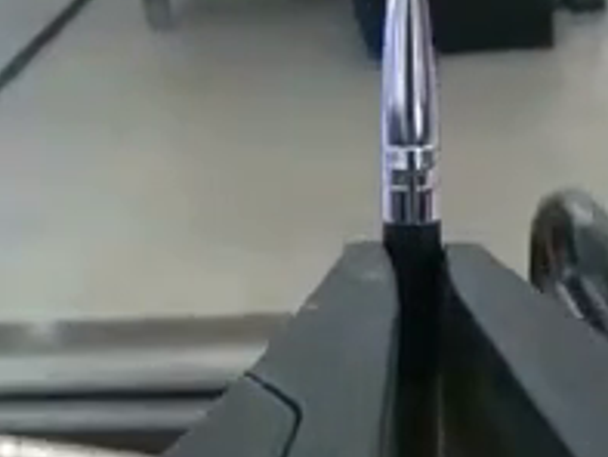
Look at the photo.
Give me the range from the camera to pixel (165, 72). (in m)
Answer:
2.61 m
Which is at less depth: pixel (91, 418) or pixel (507, 220)?
Answer:
Pixel (91, 418)
Could you estimate how far pixel (171, 220) is from the camera? (in m)
Answer:
1.98 m
What distance is pixel (532, 38) from the camera at? (in m)
Answer:
2.47 m
Distance of pixel (523, 97) from the lens? (in m)
Answer:
2.26 m
